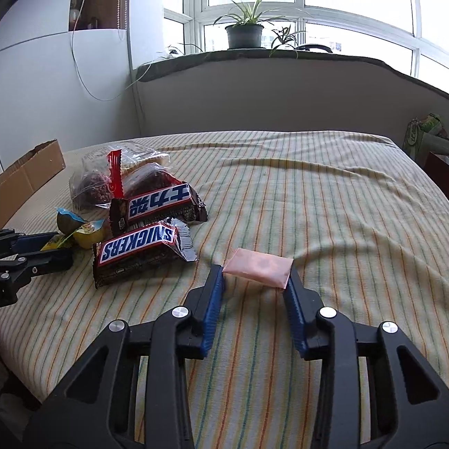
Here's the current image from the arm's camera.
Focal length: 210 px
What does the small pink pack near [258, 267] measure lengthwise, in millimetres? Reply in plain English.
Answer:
Roughly 35 millimetres.
